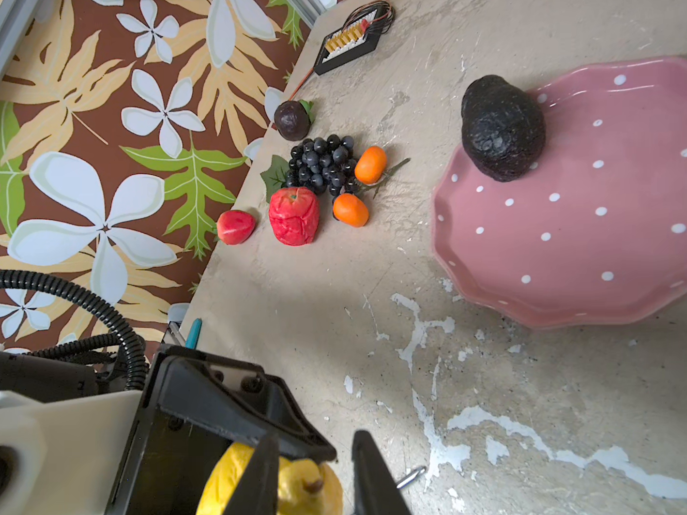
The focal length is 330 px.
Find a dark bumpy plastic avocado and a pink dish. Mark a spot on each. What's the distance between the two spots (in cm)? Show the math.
Dark bumpy plastic avocado: pixel (501, 115), depth ≈ 24.6 cm
Pink dish: pixel (639, 210), depth ≈ 21.3 cm
Difference in the image plane ≈ 10.2 cm
Depth difference = 24.6 - 21.3 = 3.3 cm
Straight-line distance = sqrt(difference in the image plane^2 + depth difference^2) = sqrt(10.2^2 + 3.3^2) = 10.7 cm
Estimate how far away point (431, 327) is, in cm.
29.8
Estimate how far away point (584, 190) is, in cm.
23.9
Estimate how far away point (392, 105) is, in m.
0.438
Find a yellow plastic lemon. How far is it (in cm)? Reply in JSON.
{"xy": [307, 480], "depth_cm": 10.1}
